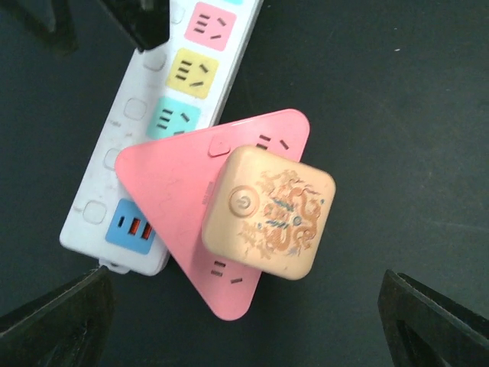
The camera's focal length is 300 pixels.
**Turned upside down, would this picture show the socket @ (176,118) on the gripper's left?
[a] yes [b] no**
[b]

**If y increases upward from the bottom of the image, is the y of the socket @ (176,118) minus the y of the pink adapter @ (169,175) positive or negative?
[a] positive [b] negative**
[a]

